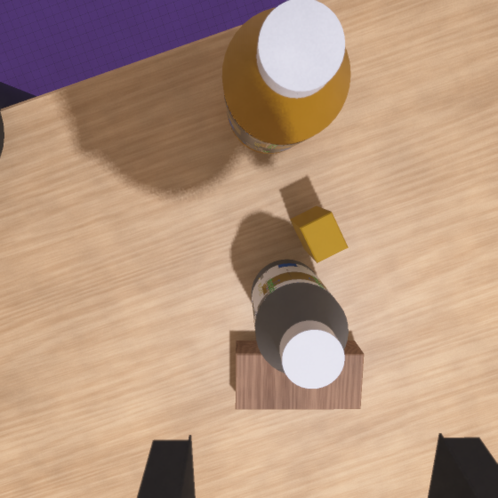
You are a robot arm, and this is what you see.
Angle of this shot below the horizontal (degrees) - 80 deg
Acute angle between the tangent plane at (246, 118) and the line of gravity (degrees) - 28 deg
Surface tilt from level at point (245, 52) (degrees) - 62 deg
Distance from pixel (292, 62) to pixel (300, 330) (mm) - 118 millimeters
